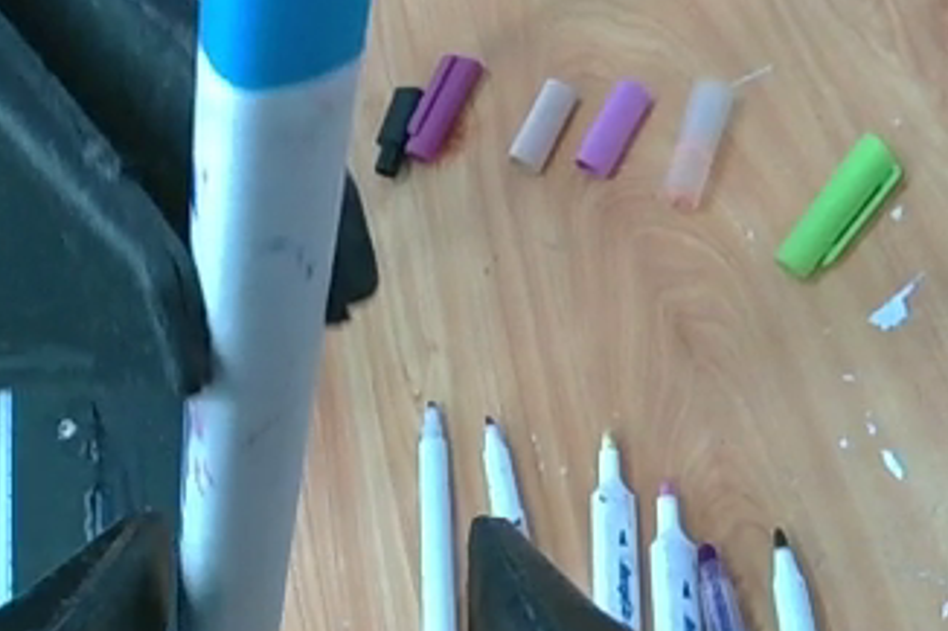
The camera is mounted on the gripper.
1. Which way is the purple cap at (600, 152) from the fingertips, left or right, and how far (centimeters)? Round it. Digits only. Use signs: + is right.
8
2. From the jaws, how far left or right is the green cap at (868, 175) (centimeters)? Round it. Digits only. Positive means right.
14
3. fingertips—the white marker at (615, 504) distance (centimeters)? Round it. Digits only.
19
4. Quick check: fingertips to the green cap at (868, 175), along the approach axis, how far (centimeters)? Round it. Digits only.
16
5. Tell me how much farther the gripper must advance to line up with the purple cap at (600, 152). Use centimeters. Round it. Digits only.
21
